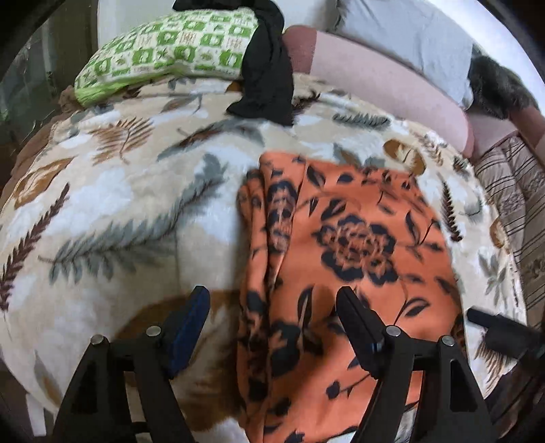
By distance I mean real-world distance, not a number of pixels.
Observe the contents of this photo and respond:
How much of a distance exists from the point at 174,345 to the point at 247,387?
0.222 ft

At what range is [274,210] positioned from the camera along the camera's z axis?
0.516ft

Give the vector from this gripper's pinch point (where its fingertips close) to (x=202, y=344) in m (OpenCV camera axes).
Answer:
(-0.050, 0.046, 0.002)

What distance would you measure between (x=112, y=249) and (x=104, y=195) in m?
0.085

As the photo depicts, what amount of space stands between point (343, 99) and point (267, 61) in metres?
0.208

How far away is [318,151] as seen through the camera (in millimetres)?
308

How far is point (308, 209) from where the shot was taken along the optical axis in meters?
0.169

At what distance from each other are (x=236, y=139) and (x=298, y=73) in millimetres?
380

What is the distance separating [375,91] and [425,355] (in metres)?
0.628

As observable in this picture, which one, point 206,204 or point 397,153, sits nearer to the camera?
point 206,204

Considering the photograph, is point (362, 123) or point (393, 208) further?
point (362, 123)

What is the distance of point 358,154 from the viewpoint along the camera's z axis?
330 millimetres

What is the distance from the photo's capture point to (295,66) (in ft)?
1.363

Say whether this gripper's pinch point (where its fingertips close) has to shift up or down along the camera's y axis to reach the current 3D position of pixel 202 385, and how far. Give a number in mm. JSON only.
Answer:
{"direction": "down", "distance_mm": 75}

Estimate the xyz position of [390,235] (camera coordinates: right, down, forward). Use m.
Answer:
(0.108, 0.001, 0.169)

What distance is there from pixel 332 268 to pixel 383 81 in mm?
604

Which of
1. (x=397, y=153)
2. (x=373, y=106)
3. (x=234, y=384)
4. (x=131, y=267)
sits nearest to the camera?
(x=234, y=384)

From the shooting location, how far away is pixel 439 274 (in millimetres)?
156

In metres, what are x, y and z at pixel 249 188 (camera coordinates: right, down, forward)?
(-0.021, -0.042, 0.189)

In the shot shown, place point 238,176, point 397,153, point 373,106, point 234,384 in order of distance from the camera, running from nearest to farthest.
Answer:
1. point 234,384
2. point 238,176
3. point 397,153
4. point 373,106

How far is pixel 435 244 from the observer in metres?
0.177

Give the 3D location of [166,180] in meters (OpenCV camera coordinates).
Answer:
(-0.114, -0.059, 0.201)

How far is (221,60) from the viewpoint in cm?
29.6

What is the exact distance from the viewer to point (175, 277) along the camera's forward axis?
0.526 feet

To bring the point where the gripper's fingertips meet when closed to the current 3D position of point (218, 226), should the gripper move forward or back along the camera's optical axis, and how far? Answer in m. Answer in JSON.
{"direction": "forward", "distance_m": 0.049}

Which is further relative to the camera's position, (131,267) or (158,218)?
(158,218)

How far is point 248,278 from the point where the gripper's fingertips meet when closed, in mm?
17
